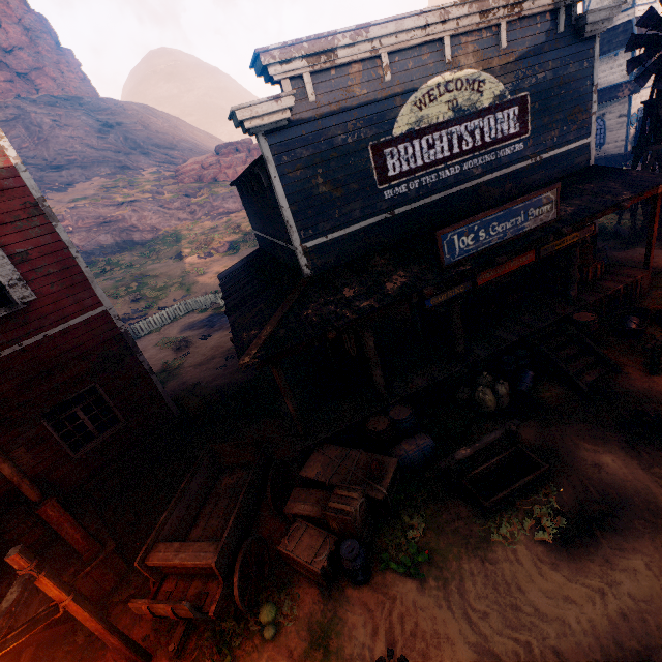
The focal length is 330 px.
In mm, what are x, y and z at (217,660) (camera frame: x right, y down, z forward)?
(-1901, 5529, 5555)

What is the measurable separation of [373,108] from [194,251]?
30.3 meters

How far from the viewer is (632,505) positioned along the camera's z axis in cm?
580

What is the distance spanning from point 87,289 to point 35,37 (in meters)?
85.9

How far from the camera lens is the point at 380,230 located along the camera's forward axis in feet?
29.1

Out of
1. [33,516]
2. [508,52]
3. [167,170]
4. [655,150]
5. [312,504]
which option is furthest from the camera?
[167,170]

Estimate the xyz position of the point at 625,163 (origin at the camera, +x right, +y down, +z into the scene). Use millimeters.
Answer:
(23546, -13366, 26484)

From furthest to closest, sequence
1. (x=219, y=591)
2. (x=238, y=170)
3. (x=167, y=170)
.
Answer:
1. (x=167, y=170)
2. (x=238, y=170)
3. (x=219, y=591)

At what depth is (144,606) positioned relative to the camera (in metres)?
5.17

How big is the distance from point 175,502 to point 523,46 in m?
13.7

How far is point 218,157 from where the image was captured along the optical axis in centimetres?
5356

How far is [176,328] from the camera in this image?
75.2ft

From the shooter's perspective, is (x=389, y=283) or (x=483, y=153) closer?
(x=389, y=283)

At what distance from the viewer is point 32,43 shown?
6003cm

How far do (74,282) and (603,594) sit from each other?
12.3 m

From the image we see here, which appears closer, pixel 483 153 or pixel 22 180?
pixel 22 180

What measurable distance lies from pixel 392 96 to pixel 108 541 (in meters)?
11.9

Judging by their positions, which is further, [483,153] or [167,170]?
[167,170]

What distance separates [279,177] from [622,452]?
9280 mm

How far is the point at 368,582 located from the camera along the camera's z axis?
19.4ft

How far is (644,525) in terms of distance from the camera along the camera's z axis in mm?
5492

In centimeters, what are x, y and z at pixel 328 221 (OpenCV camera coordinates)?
(-7, -275, 834)

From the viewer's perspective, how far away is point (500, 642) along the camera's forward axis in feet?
15.6
